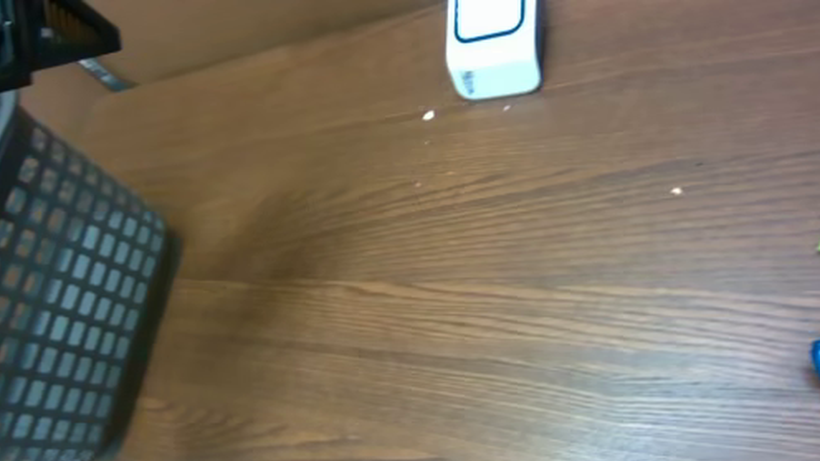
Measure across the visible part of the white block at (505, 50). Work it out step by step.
Physical size ~ 9.3 cm
Edges: (447, 50), (541, 50)
Apparent size = 541 - 447 = 94 px
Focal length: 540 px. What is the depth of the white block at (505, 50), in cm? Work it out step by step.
Distance from the camera = focal length * physical size / apparent size = 540 * 9.3 / 94 = 53.4 cm
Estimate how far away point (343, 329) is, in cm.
57.6
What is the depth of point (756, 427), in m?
0.374
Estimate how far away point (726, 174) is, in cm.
43.8
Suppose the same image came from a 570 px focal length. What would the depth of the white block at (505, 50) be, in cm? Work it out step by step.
Distance from the camera = focal length * physical size / apparent size = 570 * 9.3 / 94 = 56.4 cm
